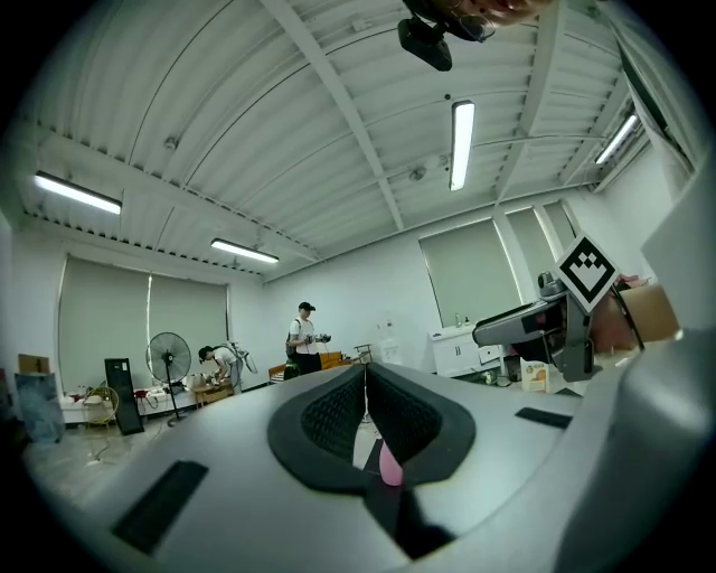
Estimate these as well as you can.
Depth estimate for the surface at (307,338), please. 2.24 m
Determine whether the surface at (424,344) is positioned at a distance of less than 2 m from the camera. nope
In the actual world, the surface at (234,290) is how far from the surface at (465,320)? 4.81 m
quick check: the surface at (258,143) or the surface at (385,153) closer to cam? the surface at (258,143)
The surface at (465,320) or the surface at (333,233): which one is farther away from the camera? the surface at (333,233)
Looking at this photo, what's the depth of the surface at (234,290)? 3.42 m
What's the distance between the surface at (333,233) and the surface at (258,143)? 1.97 m
